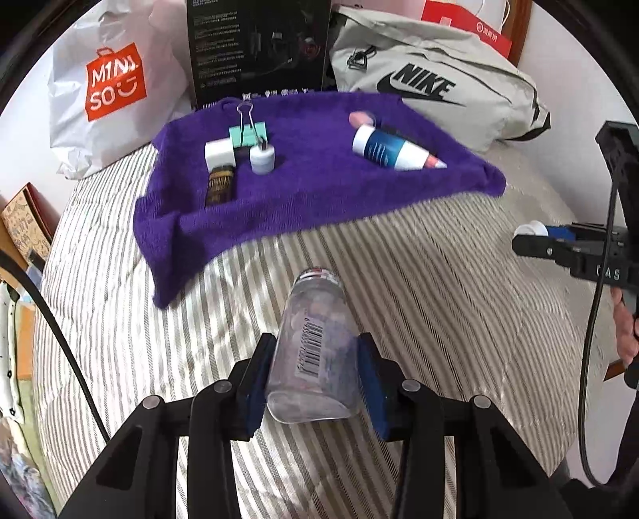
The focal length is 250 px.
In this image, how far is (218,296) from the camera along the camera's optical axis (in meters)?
0.158

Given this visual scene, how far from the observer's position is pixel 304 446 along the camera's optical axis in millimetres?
114

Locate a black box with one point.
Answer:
(259, 48)

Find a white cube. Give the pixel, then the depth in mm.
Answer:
(218,153), 198 mm

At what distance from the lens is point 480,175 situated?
214 millimetres

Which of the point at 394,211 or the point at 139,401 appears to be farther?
the point at 394,211

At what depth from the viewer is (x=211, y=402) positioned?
0.066 meters

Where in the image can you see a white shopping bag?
[116,88]

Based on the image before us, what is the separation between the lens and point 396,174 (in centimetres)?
17.8

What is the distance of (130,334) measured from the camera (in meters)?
0.137

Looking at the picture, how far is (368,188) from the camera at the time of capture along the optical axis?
0.177 metres

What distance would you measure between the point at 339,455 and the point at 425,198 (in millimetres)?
226

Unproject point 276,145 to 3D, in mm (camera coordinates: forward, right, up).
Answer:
(243, -44, 147)

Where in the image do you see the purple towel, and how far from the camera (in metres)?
(319, 191), 0.165 metres

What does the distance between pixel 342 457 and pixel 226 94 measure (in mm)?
454

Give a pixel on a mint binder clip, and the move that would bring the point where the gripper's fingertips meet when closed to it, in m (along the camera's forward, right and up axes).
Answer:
[247,133], offset (0.103, -0.076, 0.195)

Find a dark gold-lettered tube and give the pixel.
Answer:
(219, 187)

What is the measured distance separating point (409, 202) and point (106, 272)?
0.283 m

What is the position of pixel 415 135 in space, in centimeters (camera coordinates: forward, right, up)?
(28.1, 14.0, 19.8)

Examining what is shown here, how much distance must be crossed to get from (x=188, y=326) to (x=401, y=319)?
0.143 meters

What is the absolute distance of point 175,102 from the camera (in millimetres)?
246

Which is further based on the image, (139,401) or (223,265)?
(223,265)

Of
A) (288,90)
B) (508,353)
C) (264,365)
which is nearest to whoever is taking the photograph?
(264,365)
